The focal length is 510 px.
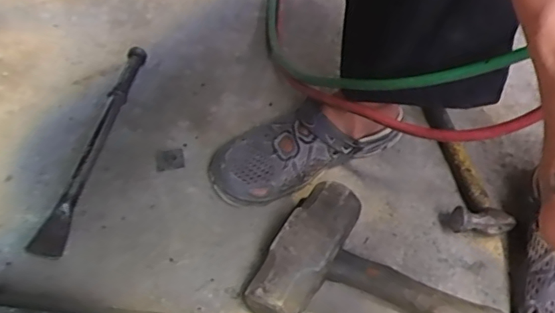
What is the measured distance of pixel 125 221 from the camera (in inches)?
23.90

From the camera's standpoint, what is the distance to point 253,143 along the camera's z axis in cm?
63.4

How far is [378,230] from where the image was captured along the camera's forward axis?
1.951 ft

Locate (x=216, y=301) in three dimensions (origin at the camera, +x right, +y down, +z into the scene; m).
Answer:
(-0.065, 0.155, 0.544)

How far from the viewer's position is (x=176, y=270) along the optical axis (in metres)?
0.563

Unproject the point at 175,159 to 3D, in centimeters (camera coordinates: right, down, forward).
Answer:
(-13.2, 0.4, 66.1)

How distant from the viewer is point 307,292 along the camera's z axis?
49.9 cm

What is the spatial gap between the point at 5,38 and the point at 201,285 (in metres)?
0.551

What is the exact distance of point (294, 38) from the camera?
820 mm

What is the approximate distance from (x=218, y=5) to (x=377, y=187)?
1.483 ft

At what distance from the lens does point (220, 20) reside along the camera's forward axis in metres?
0.853

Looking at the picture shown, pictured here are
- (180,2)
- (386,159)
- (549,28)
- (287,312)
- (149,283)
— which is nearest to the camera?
(549,28)

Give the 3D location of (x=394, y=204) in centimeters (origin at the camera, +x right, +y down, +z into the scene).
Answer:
(14.3, 5.8, 61.7)

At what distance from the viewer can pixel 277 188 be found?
60.5 cm

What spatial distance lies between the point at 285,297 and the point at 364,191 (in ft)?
0.649

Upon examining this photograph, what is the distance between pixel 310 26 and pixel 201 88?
0.218 m

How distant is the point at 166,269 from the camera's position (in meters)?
0.564

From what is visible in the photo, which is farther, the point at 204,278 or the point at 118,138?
the point at 118,138

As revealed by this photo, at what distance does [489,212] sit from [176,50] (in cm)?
50.8

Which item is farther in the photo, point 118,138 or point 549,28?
point 118,138

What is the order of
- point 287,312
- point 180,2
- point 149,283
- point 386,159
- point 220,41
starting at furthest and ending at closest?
point 180,2
point 220,41
point 386,159
point 149,283
point 287,312

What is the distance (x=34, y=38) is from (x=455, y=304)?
0.745 metres

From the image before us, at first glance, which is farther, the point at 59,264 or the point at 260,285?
the point at 59,264
